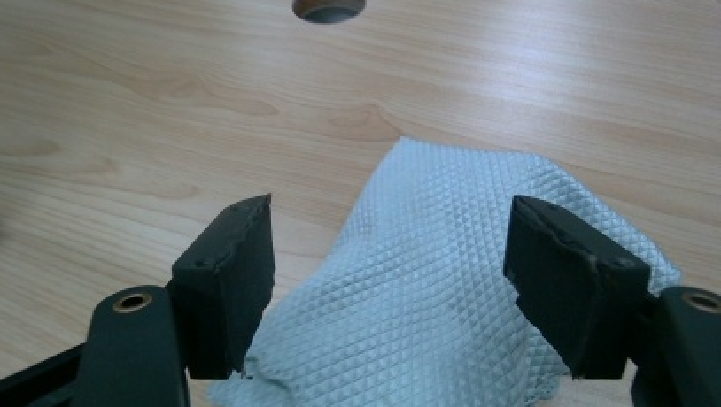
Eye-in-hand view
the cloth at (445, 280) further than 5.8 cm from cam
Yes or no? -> Yes
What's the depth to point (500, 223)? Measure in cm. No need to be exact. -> That's 12 cm.
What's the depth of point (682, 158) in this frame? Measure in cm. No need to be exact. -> About 18 cm from the camera.
